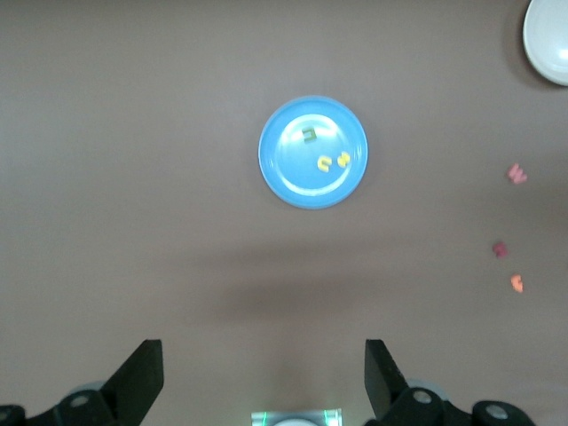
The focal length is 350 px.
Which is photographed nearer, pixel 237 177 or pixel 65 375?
pixel 237 177

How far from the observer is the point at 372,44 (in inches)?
24.19

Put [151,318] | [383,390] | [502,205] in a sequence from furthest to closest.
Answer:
1. [151,318]
2. [502,205]
3. [383,390]

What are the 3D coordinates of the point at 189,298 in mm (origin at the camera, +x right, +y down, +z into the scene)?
(-196, 165, 692)

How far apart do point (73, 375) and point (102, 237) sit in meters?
0.314

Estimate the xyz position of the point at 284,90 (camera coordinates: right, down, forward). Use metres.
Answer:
(-0.004, -0.231, 0.628)

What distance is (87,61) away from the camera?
62.4 cm

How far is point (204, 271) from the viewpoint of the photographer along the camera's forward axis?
683mm

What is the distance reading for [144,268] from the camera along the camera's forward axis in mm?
684

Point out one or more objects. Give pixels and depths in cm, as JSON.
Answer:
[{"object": "blue plate", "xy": [271, 168], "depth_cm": 63.4}]

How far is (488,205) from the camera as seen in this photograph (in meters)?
0.657

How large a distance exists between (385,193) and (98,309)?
2.039ft

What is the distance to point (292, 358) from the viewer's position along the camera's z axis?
27.99 inches

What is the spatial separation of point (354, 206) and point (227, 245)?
0.257 meters

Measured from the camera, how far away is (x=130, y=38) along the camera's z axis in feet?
2.023

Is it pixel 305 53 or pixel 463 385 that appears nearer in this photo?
pixel 305 53

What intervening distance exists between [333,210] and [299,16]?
356 millimetres

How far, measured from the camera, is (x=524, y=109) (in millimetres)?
629
